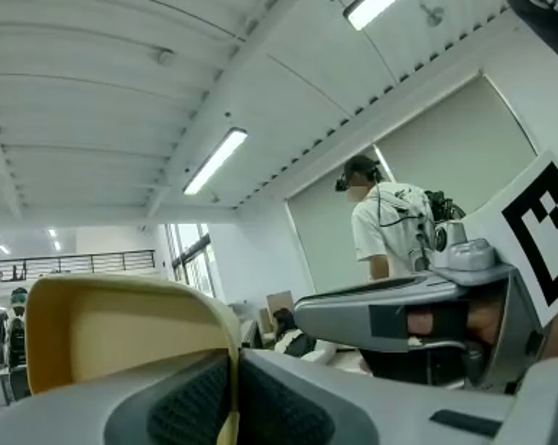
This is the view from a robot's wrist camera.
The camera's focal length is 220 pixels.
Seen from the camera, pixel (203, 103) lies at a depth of 191 centimetres.
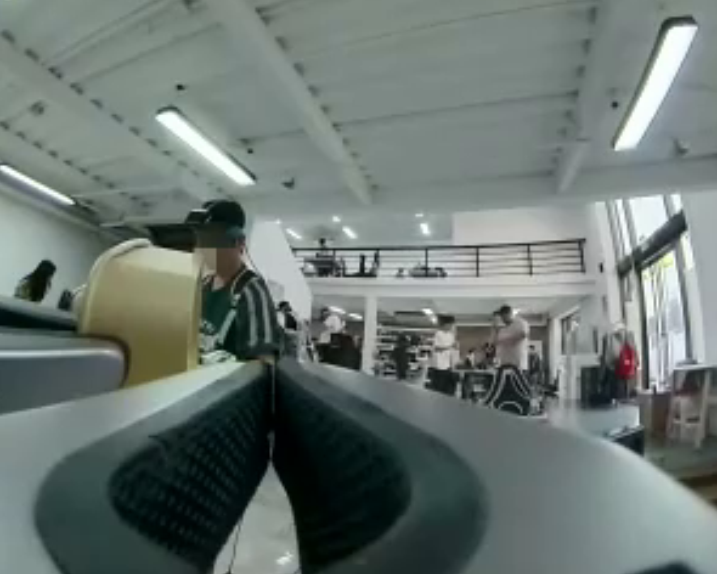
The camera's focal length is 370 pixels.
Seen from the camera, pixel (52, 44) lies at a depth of 170 centimetres.
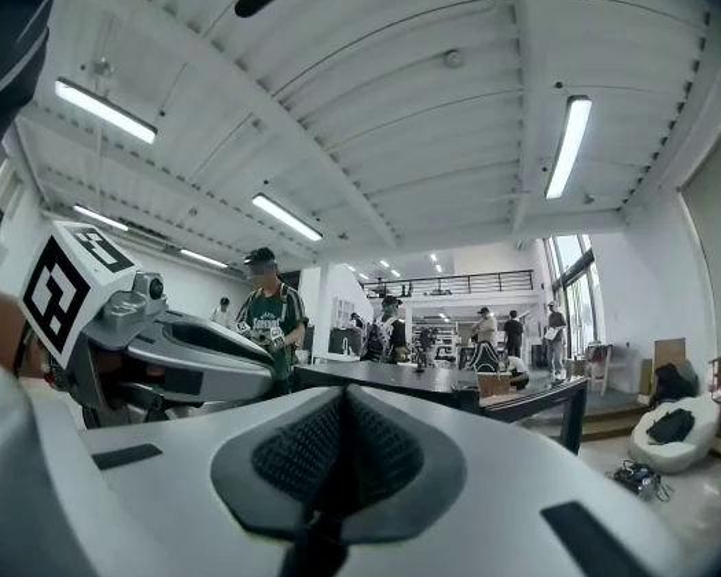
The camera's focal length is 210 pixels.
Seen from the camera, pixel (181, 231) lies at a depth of 348 centimetres.
